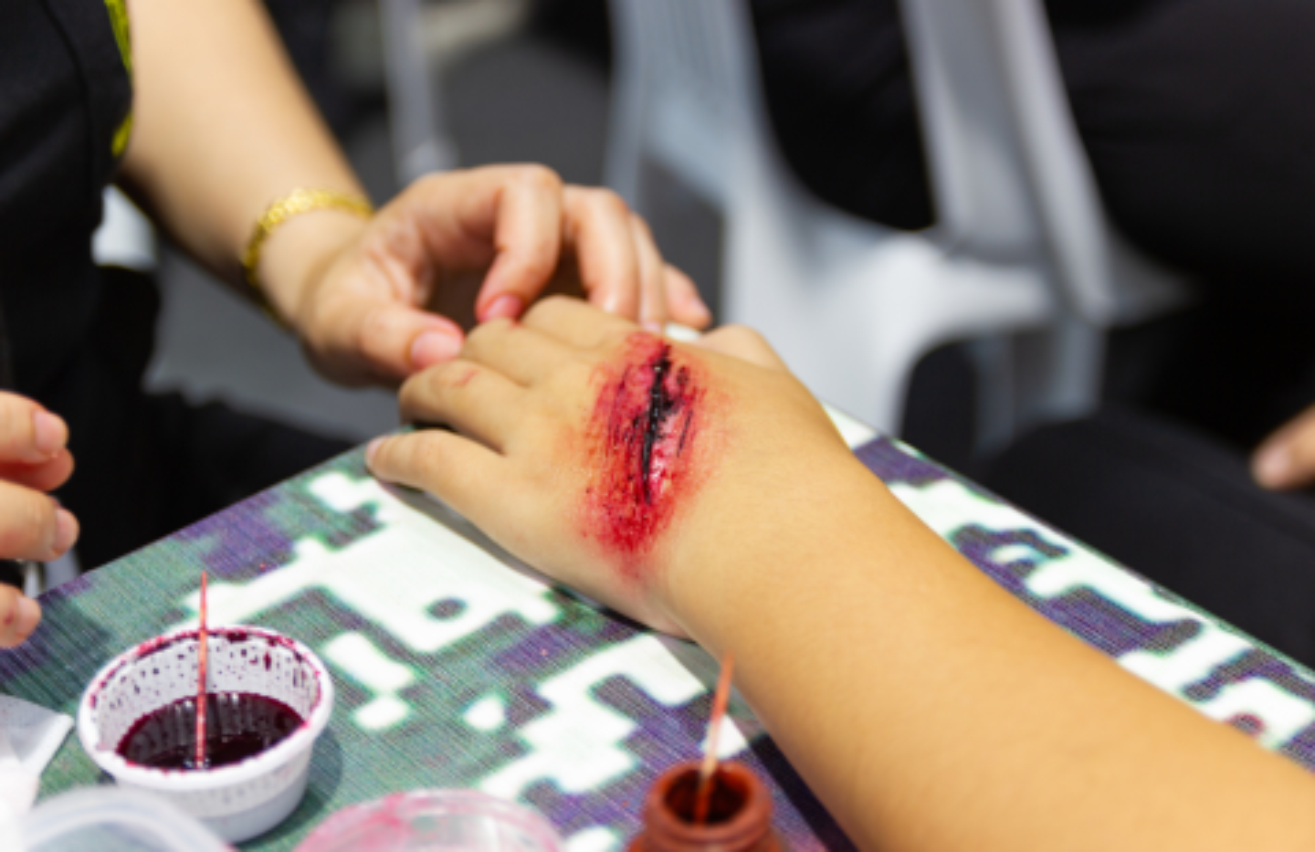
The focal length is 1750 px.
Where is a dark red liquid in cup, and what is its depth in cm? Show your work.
Location: (223, 732)
Endpoints: (116, 749), (299, 716)
Apparent span = sqrt((299 - 116)^2 + (749 - 716)^2) = 186 px
Real span ≈ 4.8 cm
Depth = focal length * real span / apparent span = 1750 * 4.8 / 186 = 45.2 cm
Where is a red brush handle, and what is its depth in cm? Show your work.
Location: (201, 678)
Endpoints: (201, 573), (201, 768)
Apparent span = 768 - 573 = 195 px
Real span ≈ 5.0 cm
Depth = focal length * real span / apparent span = 1750 * 5.0 / 195 = 44.9 cm
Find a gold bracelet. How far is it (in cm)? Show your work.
Location: (289, 212)
Endpoints: (242, 269), (335, 190)
Apparent span = sqrt((335 - 242)^2 + (269 - 190)^2) = 122 px
Real span ≈ 4.8 cm
Depth = focal length * real span / apparent span = 1750 * 4.8 / 122 = 68.9 cm
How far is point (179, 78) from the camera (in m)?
0.695
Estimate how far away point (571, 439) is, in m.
0.536
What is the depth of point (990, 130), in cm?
77.4
